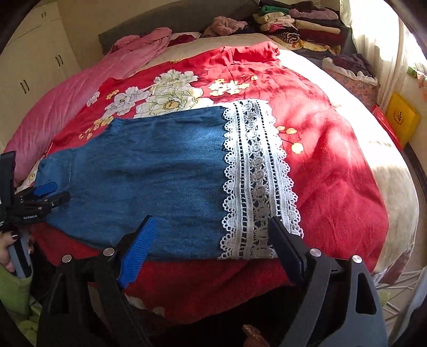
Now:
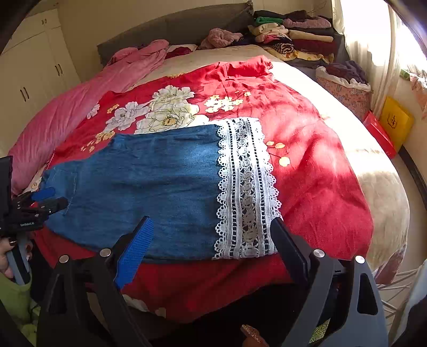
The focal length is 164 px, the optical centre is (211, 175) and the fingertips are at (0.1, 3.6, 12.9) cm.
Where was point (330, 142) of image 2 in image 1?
[343, 130]
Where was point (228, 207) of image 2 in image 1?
[237, 198]
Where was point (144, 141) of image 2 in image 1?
[142, 125]
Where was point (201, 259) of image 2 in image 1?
[205, 258]
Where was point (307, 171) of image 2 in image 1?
[323, 159]
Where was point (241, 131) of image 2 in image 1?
[249, 113]
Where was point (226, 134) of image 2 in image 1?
[233, 117]
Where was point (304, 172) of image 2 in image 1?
[319, 160]
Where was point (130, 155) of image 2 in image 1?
[127, 140]
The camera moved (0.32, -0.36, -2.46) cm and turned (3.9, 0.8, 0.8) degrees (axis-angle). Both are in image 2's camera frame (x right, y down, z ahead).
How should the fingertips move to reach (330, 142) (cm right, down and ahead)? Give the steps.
In image 1: (343, 130)
Lens distortion: too large to triangulate
Depth: about 21.9 cm
Right of the camera: about 20.0 cm
Down from the camera: about -5.6 cm
From the fingertips = (right, down, depth) - fingertips = (20.0, -5.6, 21.9) - (0.1, 3.6, 12.9) = (19.9, -9.2, 9.0) cm
Between the fingers? no
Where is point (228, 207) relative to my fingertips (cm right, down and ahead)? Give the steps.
In image 1: (237, 198)
Lens distortion: small
With the camera's turn undone = (237, 198) rotated by (-3.9, -0.8, -0.8) degrees = (235, 209)
Disparity in x = 235 - 228 = 7 px, too small to triangulate
Depth: about 17.4 cm
Right of the camera = (x - centre x) * depth / focal length = (228 - 211) * 17.4 / 164 = 1.8 cm
Down from the camera = (y - centre y) * depth / focal length = (207 - 175) * 17.4 / 164 = 3.4 cm
From the fingertips = (right, down, depth) - fingertips = (1.8, 3.4, 17.4) - (0.1, 3.6, 12.9) = (1.7, -0.2, 4.5) cm
Between the fingers? no
